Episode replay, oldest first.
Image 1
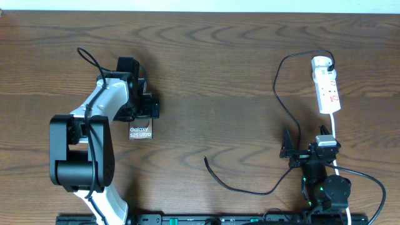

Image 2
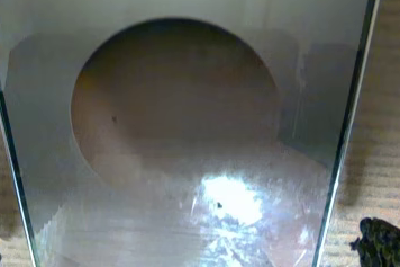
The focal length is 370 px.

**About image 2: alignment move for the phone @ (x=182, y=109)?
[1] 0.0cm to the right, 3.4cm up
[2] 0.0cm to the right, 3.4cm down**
1

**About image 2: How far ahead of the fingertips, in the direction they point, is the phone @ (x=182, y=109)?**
0.7cm

